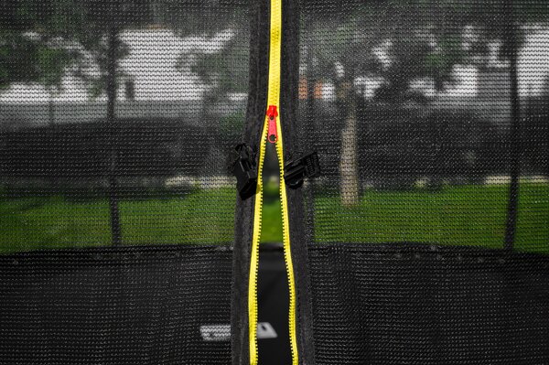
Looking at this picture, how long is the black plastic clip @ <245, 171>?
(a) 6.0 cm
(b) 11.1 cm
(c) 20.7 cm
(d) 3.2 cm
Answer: (a)
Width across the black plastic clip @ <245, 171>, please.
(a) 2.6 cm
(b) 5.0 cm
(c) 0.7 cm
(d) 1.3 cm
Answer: (a)
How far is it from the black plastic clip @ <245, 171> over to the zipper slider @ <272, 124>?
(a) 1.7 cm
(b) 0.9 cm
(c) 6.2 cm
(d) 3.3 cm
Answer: (c)
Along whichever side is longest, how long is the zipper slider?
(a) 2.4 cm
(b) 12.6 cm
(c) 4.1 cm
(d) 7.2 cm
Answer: (c)
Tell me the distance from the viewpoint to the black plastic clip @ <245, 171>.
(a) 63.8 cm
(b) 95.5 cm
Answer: (b)
